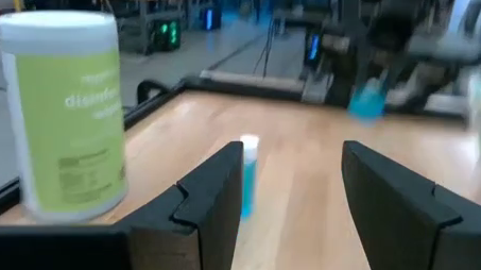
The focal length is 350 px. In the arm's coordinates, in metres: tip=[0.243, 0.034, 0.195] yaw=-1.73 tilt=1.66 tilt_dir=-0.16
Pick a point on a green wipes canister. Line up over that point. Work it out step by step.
Green wipes canister: pixel (66, 111)
Going straight down, the gripper lands: below the image
Error right in the image ~ -0.197 m
Error up in the image ~ 0.219 m
Image right, in the arm's axes = (cos(yaw), sin(yaw)) = (cos(-1.73), sin(-1.73)) = (-0.159, -0.987)
Image up, in the arm's axes = (-sin(yaw), cos(yaw)) = (0.987, -0.159)
Move = error right * image right + error up * image up = -0.197 * (-0.159, -0.987) + 0.219 * (0.987, -0.159) = (0.247, 0.160) m
Target = tip + move = (0.243, 0.034) + (0.247, 0.160) = (0.490, 0.194) m
Distance to move = sqrt(0.247**2 + 0.160**2) = 0.294 m
Lined up already (within 0.02 m)? 0.294 >= 0.02, so no
